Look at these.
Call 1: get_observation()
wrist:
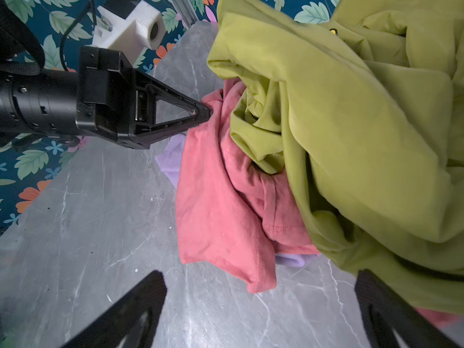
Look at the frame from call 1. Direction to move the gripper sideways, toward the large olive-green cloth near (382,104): right.
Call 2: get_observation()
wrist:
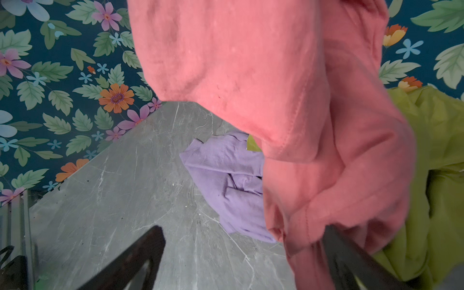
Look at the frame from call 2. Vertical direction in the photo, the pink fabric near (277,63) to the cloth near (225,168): down.
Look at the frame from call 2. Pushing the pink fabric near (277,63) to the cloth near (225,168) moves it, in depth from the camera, farther
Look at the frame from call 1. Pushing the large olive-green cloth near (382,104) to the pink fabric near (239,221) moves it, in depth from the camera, farther
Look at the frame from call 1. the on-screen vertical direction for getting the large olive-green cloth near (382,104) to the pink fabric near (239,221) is down
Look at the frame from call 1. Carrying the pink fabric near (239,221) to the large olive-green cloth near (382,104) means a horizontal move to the right in the frame.
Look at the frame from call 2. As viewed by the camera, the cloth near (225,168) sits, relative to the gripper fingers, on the left.
